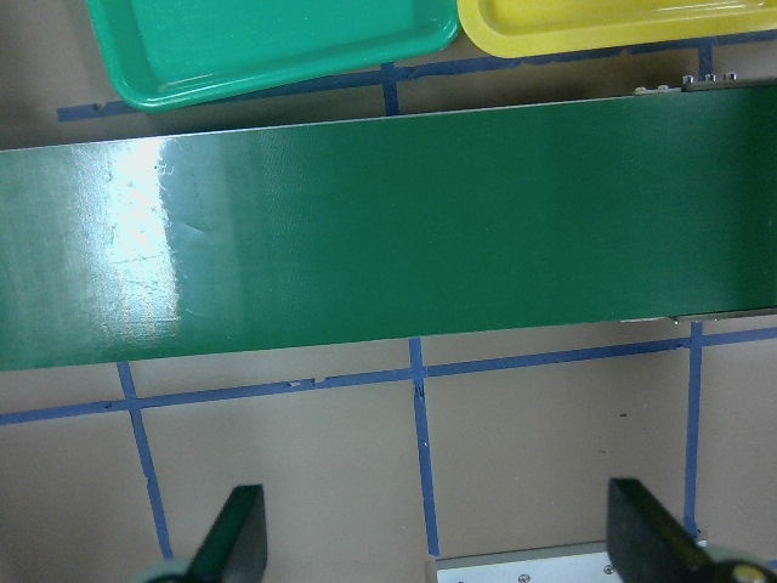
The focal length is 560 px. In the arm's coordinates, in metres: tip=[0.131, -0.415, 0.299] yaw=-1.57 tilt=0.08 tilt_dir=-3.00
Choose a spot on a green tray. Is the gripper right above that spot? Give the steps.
Green tray: pixel (174, 54)
Where the gripper would land: (404, 309)
Error right in the image ~ -0.162 m
Error up in the image ~ 0.182 m
Image right, in the arm's axes = (cos(yaw), sin(yaw)) = (cos(-1.57), sin(-1.57)) = (0.001, -1.000)
Image up, in the arm's axes = (-sin(yaw), cos(yaw)) = (1.000, 0.001)
Move = error right * image right + error up * image up = -0.162 * (0.001, -1.000) + 0.182 * (1.000, 0.001) = (0.182, 0.162) m
Target = tip + move = (0.131, -0.415) + (0.182, 0.162) = (0.313, -0.253) m
Distance to move = sqrt(0.182**2 + 0.162**2) = 0.244 m
Lined up (within 0.02 m)? 0.244 >= 0.02, so no
